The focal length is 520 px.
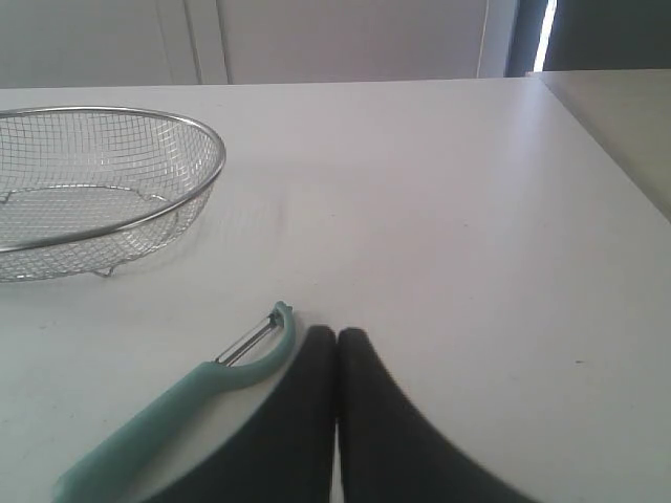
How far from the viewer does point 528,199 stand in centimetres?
45.0

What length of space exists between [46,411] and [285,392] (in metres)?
0.266

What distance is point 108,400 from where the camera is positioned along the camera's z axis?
0.976 feet

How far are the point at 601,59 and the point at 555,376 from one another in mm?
676

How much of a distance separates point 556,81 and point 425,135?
0.247 metres

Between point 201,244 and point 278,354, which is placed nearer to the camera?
point 278,354

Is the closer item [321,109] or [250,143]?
[250,143]

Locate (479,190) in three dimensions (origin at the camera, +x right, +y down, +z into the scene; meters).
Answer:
(0.131, -0.034, 0.465)

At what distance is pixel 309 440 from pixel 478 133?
52.9 cm

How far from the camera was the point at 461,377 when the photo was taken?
301 millimetres

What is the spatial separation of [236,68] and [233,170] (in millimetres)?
435

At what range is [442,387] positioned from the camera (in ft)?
0.970

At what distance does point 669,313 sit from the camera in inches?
13.21

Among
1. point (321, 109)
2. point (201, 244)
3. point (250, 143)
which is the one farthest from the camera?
point (321, 109)

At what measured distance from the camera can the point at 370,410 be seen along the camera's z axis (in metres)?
0.080

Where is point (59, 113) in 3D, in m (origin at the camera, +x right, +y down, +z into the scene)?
(-0.248, -0.103, 0.471)

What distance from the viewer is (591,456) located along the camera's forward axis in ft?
0.851

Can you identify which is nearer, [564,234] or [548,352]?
[548,352]

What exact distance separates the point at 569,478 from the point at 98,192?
16.80 inches

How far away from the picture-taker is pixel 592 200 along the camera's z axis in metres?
0.446

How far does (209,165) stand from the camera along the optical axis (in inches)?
16.15

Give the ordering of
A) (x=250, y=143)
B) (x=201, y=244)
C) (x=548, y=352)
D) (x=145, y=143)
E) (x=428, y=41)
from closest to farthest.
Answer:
(x=548, y=352), (x=201, y=244), (x=145, y=143), (x=250, y=143), (x=428, y=41)

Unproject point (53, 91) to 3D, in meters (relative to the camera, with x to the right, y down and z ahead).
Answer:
(-0.369, -0.181, 0.689)
